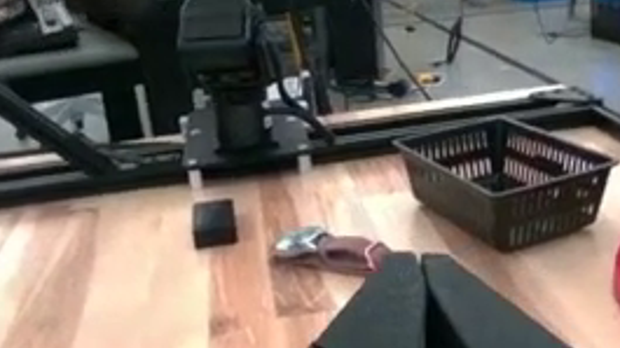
depth of the spot at (272, 131) ... 79.0cm.
est. distance the spot at (232, 113) to the spot at (272, 131) ... 5.4cm.
range to the spot at (188, 206) ... 69.5cm.
the spot at (36, 253) depth from viewpoint ... 63.5cm.
measured distance the spot at (202, 1) to the spot at (188, 206) ... 18.9cm.
measured distance the spot at (281, 346) to the spot at (391, 342) ... 39.7cm.
viewer distance to the spot at (391, 342) ... 7.6cm.
viewer distance to the spot at (232, 113) ... 75.4cm.
